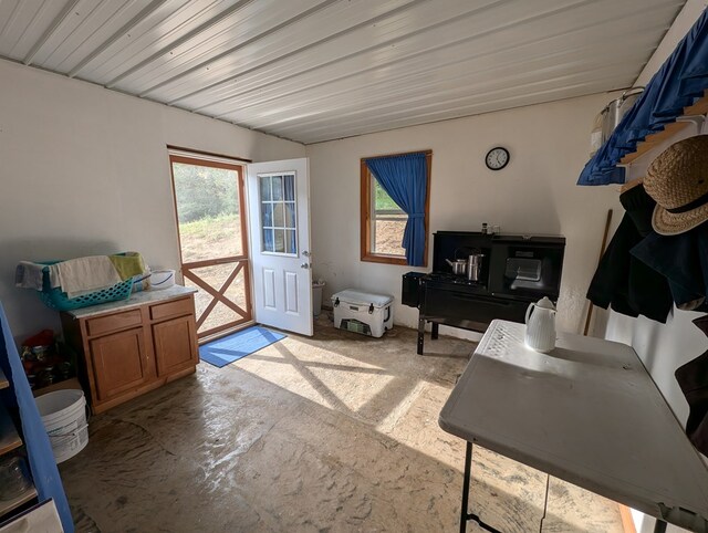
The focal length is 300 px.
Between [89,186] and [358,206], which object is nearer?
[89,186]

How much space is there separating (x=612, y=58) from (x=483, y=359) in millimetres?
2117

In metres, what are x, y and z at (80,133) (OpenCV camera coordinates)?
(-2.04, -0.99, 2.24)

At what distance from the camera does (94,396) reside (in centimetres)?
208

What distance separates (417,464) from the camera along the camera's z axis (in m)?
1.73

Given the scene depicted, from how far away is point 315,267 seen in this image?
4.46 m

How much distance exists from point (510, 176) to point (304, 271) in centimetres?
230

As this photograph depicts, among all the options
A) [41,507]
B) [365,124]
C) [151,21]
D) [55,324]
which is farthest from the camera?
[365,124]

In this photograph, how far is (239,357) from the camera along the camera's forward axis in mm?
2986

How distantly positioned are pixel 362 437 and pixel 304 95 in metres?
2.62

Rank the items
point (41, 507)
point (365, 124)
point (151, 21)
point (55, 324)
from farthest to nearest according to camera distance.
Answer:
point (365, 124) > point (55, 324) > point (151, 21) > point (41, 507)

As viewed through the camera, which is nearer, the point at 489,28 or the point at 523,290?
the point at 489,28

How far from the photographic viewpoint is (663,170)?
824 millimetres

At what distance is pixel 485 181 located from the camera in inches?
120

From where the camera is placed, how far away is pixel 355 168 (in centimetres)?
381

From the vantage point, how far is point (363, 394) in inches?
94.3

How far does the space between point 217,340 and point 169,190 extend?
1652 millimetres

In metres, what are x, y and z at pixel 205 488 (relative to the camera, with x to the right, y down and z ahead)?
(-0.79, 1.17, 1.59)

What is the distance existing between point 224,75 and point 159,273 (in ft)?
5.51

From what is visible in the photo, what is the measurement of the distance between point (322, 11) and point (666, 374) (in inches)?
83.7

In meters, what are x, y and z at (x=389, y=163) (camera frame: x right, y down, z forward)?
(0.42, -1.21, 3.52)

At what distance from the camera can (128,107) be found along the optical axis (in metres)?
2.48

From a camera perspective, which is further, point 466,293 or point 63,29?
point 466,293
